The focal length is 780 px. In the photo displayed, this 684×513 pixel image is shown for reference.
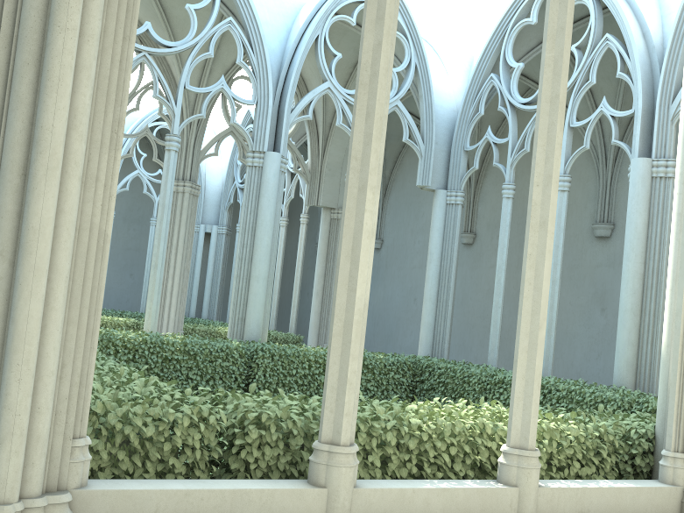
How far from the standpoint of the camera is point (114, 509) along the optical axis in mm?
3446

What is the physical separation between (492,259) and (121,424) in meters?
17.0

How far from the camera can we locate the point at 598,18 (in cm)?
1223

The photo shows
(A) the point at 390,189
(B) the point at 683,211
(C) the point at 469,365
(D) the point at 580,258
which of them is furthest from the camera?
(A) the point at 390,189

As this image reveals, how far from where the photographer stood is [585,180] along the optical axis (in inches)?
696

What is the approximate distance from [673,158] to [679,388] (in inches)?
246

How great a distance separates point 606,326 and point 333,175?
706cm

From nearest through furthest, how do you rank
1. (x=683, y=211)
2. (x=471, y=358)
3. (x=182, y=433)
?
(x=182, y=433) → (x=683, y=211) → (x=471, y=358)

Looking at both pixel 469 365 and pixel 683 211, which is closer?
pixel 683 211

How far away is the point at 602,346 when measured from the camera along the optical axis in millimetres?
16637

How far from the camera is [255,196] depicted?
42.4 feet

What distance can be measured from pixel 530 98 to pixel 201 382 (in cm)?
720

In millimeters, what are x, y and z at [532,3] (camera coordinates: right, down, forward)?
(3321, -4410, 13729)

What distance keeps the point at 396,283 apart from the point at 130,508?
67.4 ft

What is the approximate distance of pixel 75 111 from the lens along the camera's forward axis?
10.7 feet

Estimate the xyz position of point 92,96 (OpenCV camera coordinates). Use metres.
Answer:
(-1.09, -0.70, 3.36)

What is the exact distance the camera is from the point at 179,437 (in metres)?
4.04

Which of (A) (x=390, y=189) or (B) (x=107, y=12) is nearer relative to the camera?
(B) (x=107, y=12)

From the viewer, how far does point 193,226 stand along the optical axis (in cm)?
1725

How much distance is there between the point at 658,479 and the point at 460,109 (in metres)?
10.2

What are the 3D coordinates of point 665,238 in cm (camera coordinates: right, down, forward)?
(434, -23, 1062)

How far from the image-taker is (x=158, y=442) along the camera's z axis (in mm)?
4040

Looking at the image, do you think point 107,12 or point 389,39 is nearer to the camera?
point 107,12
